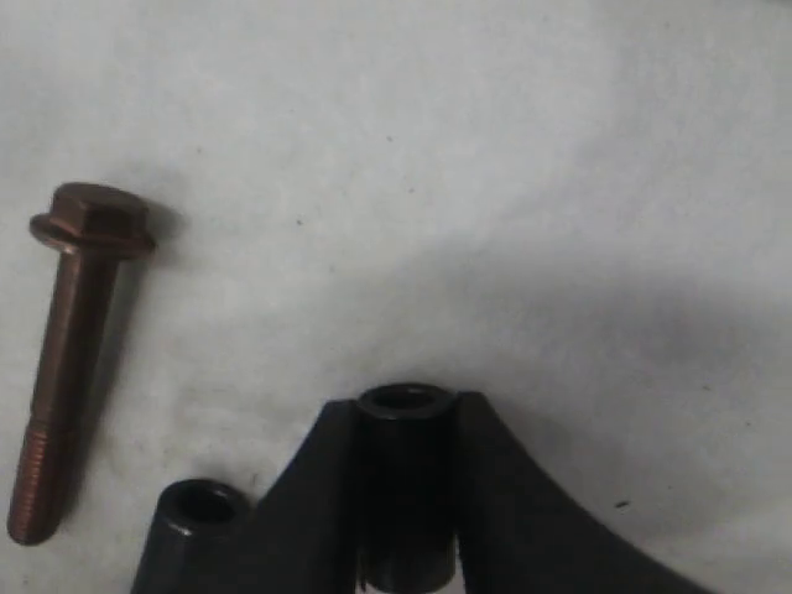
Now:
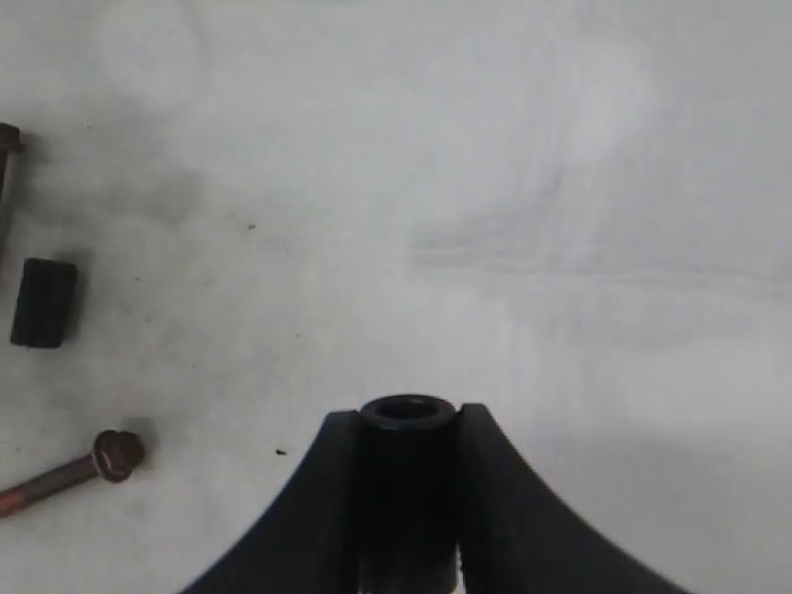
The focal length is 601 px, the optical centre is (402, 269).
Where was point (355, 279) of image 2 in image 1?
out of view
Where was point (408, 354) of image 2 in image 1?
out of view
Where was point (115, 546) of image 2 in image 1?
out of view
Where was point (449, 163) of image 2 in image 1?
out of view
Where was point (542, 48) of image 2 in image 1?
out of view
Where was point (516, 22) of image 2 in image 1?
out of view
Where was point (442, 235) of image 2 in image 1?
out of view
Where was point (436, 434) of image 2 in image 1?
on the gripper
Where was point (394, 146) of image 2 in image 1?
out of view
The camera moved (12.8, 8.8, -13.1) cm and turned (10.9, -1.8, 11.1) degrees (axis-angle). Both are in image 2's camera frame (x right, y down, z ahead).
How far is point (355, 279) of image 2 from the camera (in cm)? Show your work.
Match in image 1: out of view, so can't triangulate
Depth by eye ≈ 23.4 cm
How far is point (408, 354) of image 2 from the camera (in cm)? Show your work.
Match in image 1: out of view, so can't triangulate
Depth by eye ≈ 23.1 cm
